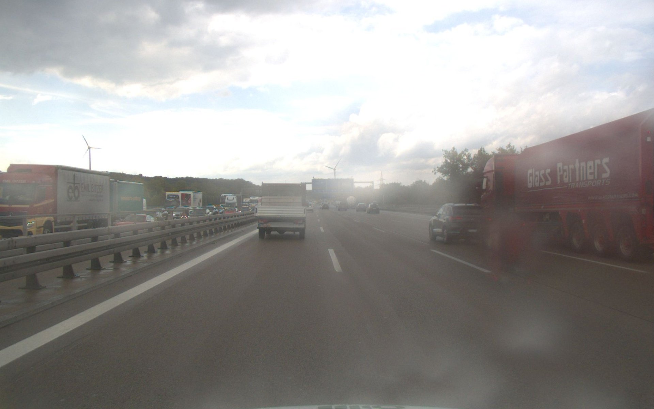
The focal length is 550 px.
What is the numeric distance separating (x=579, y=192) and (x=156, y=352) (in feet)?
52.2

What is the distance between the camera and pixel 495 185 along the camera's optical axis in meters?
26.4

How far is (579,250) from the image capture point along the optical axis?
18035 millimetres

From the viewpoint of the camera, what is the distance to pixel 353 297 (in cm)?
886

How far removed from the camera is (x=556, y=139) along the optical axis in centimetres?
2058

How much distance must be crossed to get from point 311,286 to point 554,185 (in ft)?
42.8

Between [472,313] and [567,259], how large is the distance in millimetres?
8438

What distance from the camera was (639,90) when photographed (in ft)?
45.6

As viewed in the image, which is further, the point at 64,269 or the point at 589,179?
the point at 589,179

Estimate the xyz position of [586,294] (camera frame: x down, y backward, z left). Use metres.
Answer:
(1.51, -9.30, -4.30)

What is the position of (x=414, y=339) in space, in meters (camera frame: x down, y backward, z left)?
(1.48, -6.15, -0.92)

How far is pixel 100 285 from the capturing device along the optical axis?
9.62 meters

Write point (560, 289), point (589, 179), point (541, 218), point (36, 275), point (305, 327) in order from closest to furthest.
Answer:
point (305, 327) → point (36, 275) → point (560, 289) → point (589, 179) → point (541, 218)

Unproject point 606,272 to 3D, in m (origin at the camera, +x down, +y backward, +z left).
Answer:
(1.51, -12.22, -6.10)

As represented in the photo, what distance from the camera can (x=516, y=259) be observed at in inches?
588

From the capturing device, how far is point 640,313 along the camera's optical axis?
25.0 ft

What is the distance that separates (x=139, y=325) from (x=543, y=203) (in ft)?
57.2

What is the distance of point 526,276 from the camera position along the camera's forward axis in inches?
453

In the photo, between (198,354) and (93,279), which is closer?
(198,354)

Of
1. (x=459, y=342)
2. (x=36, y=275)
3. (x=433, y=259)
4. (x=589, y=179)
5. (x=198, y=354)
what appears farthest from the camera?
(x=589, y=179)

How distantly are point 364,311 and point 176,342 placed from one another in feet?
9.10

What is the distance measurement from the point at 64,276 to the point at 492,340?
25.7 ft

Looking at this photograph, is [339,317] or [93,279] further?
[93,279]
